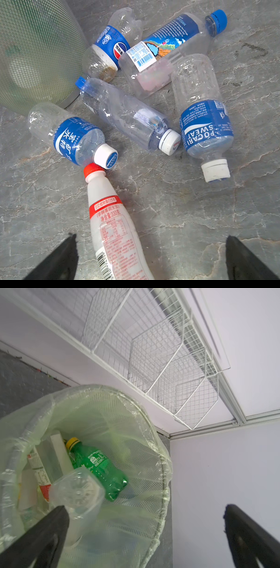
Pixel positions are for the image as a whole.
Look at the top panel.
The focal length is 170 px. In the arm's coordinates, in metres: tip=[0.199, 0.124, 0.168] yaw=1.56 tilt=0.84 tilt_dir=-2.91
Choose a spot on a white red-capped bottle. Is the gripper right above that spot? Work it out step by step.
White red-capped bottle: at (115, 239)
Where the gripper would land: (178, 226)
Offset right in the picture ≈ -0.068 m
Offset up in the picture ≈ -0.012 m
Picture right, in the arm's axes = (cos(yaw), sin(yaw)) = (cos(1.56), sin(1.56)) = (0.011, 1.000)
Picture up, in the arm's axes = (-sin(yaw), cos(yaw)) = (-1.000, 0.011)
Move = offset right × picture right + offset up × picture up = -0.068 × (0.011, 1.000) + (-0.012) × (-1.000, 0.011) = (0.011, -0.068) m
Target = tip + move = (0.199, 0.124) + (0.011, -0.068) = (0.210, 0.056) m
Distance to move = √(0.011² + (-0.068)²) = 0.069 m
Lined up (within 0.02 m)? 0.069 ≥ 0.02, so no
